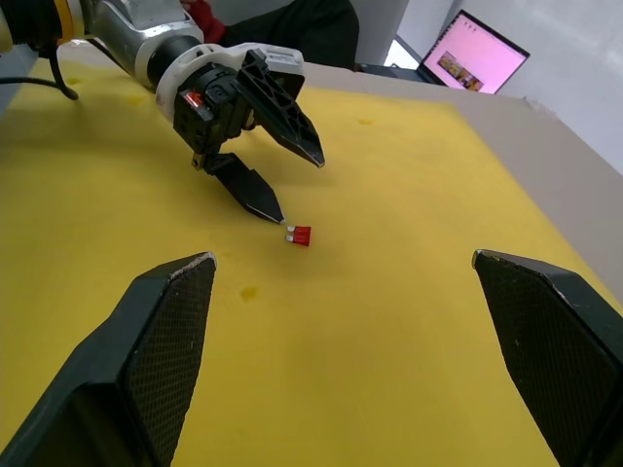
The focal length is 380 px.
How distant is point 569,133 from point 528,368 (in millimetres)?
711

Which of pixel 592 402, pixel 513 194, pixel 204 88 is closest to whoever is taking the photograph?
pixel 592 402

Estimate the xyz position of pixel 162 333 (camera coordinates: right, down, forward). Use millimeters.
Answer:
(-26, 18, 67)

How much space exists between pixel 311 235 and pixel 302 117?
91 millimetres

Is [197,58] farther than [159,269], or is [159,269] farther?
[197,58]

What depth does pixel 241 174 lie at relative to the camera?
292 millimetres

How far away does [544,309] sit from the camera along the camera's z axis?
7.3 cm

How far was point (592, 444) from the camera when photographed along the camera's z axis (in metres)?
0.063

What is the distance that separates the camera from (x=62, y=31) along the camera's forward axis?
0.270 metres

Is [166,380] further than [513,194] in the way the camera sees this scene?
No

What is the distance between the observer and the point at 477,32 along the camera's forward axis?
3.842 feet

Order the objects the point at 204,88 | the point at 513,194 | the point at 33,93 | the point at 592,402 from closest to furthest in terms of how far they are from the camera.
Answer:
1. the point at 592,402
2. the point at 204,88
3. the point at 33,93
4. the point at 513,194

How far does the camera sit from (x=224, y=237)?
0.268 metres

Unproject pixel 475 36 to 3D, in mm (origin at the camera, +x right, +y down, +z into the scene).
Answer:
(508, -605, 1175)

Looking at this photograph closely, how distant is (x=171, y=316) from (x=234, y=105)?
0.203 meters

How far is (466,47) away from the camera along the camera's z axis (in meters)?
1.196

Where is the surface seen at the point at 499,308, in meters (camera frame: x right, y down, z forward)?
(0.045, 0.018, 0.091)

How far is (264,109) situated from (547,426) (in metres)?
0.206

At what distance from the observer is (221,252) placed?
0.847ft

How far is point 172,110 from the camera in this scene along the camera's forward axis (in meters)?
0.262

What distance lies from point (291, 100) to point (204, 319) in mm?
173
